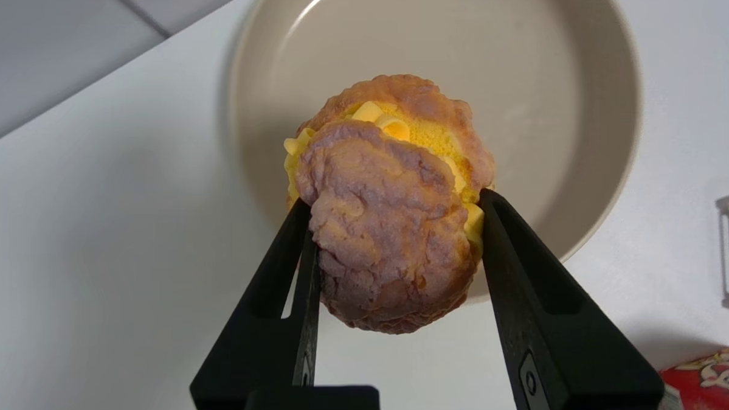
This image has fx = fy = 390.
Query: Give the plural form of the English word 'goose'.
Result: Geese
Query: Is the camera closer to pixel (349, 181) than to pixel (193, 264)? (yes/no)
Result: Yes.
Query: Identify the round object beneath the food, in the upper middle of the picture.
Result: A beige plate
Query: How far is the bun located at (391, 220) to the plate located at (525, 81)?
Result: 18 cm.
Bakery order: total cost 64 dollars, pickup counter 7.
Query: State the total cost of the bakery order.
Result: The total cost of the bakery order is 64 dollars.
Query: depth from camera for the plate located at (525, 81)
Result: 23 cm.
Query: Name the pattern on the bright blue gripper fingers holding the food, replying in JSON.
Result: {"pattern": null, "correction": "The gripper fingers are plain black, not bright blue."}
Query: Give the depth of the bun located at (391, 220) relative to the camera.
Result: 10 cm.
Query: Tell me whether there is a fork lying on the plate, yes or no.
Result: No, there is no fork on the plate.
